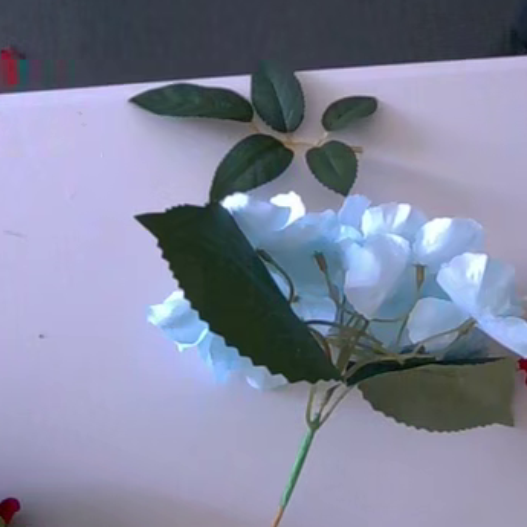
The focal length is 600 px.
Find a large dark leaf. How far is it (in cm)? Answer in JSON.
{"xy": [252, 161], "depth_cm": 35.4}
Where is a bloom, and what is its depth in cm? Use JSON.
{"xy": [6, 510], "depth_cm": 27.8}
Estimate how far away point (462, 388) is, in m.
0.342
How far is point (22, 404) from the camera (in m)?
0.309
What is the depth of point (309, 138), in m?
0.376
